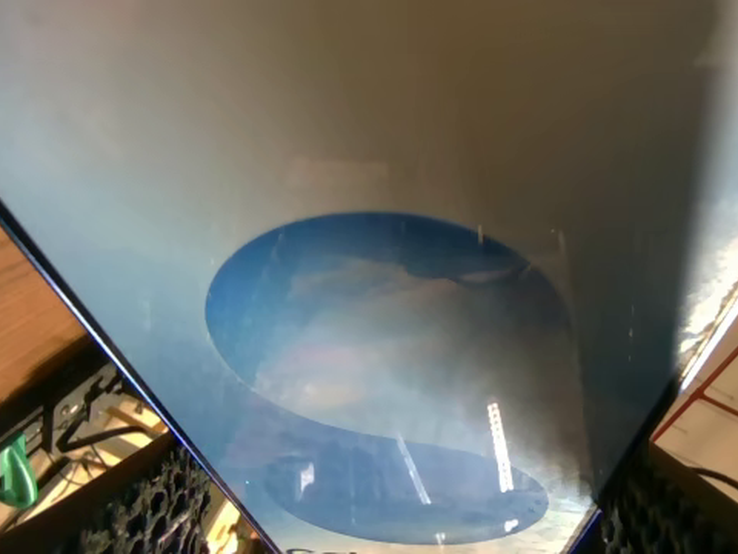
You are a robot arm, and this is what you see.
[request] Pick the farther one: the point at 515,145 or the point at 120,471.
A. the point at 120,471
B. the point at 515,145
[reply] A
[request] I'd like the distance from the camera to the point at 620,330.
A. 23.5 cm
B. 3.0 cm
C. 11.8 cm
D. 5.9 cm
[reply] D
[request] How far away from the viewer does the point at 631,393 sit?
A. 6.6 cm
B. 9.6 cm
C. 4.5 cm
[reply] A
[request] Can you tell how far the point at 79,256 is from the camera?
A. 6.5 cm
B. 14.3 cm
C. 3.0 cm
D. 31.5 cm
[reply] A
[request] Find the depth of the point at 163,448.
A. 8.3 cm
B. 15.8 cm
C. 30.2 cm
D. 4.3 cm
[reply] A
